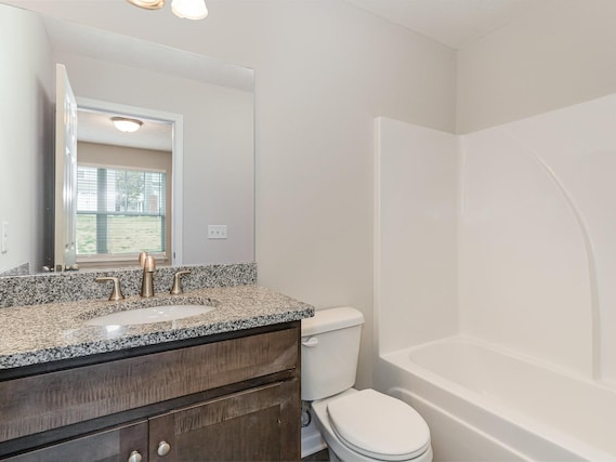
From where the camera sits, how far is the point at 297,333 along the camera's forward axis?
1.16 metres

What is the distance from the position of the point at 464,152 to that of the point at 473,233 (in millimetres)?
569

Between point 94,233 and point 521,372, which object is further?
point 521,372

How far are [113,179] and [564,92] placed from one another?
2348mm

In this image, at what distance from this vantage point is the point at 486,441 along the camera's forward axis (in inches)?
53.8

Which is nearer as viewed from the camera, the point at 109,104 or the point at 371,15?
the point at 109,104

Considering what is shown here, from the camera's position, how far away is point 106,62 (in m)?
1.40

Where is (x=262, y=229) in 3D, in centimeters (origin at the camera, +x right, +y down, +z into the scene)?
(-22, 0, 166)

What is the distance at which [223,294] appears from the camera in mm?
1423

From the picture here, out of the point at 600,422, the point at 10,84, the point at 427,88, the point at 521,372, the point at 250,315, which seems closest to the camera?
the point at 250,315

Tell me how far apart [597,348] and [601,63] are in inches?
57.5

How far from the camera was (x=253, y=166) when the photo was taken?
1.64m

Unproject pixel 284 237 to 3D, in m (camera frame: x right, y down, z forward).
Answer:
(-0.12, 0.03, 1.73)

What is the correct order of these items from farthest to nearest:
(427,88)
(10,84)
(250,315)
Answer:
(427,88)
(10,84)
(250,315)

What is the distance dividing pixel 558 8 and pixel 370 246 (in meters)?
1.70

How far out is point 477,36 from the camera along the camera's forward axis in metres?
2.23

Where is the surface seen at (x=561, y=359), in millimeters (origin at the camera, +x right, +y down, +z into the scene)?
(1367, 695, 1772)

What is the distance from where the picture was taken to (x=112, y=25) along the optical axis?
1373 millimetres

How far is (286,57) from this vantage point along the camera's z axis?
1.72 metres

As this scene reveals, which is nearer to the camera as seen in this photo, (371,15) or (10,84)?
(10,84)

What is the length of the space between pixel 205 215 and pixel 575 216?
1.89 m

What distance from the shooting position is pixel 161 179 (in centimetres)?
155

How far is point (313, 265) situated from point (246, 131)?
30.0 inches
